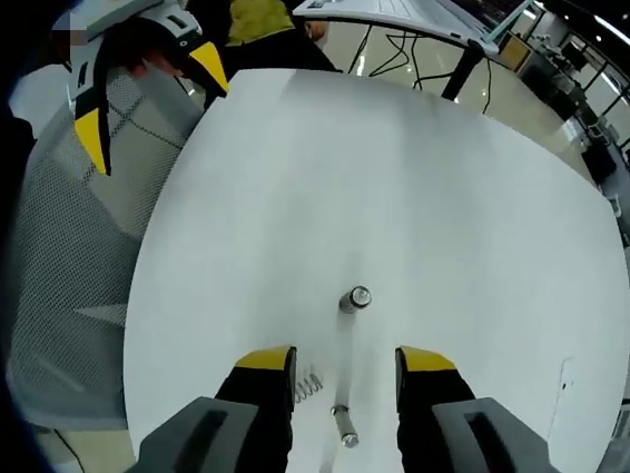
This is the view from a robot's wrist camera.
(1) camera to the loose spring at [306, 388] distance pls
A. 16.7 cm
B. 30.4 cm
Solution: A
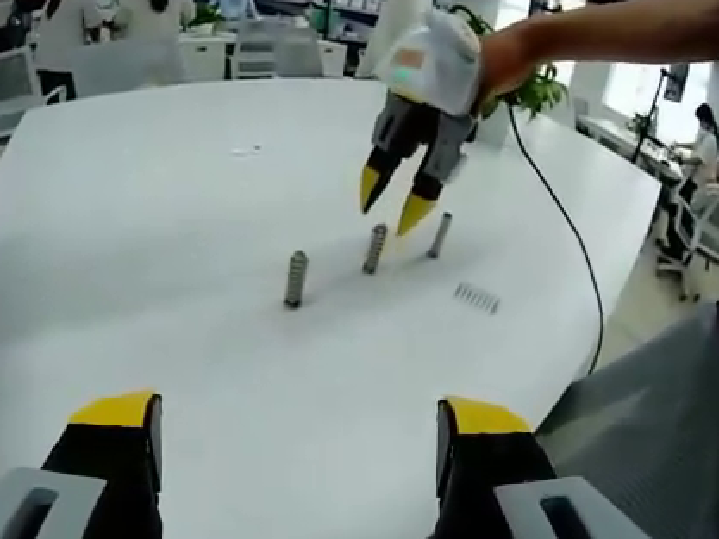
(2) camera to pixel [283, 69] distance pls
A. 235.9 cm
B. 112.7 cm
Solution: A
